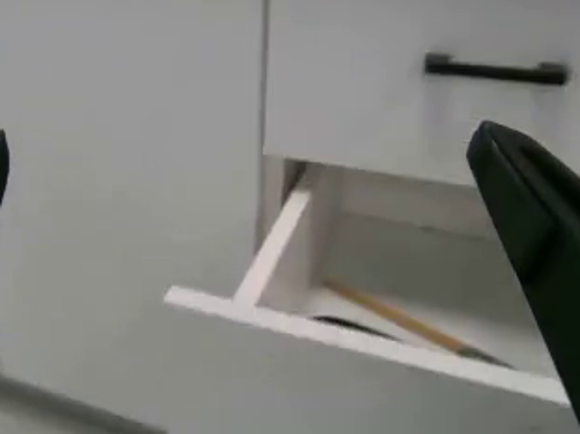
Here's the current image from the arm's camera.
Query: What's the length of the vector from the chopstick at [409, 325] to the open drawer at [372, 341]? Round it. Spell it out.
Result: Thirty centimetres.
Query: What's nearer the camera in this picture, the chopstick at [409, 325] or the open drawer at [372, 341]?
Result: The open drawer.
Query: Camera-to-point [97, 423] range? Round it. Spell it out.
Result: Eighty-nine centimetres.
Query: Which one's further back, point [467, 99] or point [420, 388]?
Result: Point [467, 99].
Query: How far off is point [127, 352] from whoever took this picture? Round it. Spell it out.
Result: Seventy-four centimetres.
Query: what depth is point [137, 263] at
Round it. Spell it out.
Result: Sixty-eight centimetres.
